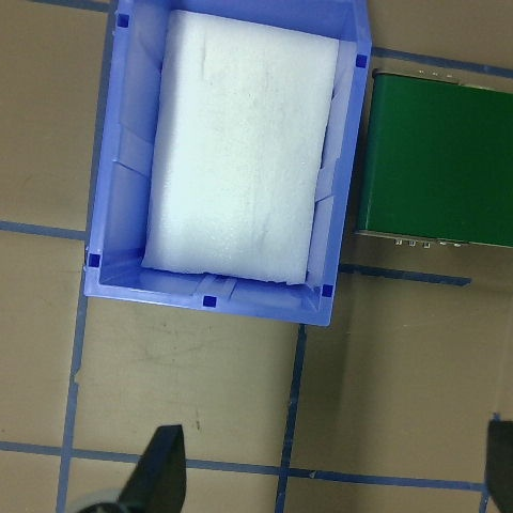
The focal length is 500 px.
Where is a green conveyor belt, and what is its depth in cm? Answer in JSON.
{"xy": [469, 165], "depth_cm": 48.3}
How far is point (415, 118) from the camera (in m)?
0.48
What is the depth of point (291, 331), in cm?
55.2
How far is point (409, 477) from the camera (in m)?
0.57
